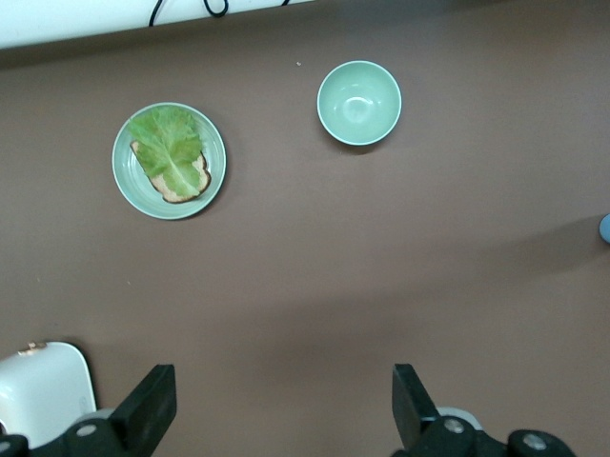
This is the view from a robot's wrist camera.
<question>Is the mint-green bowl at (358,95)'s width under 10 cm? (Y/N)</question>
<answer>N.</answer>
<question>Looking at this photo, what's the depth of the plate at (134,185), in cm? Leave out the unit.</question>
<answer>64.7</answer>
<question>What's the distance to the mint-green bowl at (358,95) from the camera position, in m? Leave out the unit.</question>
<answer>0.625</answer>
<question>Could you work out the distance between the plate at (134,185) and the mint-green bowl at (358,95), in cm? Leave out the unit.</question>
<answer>41.9</answer>
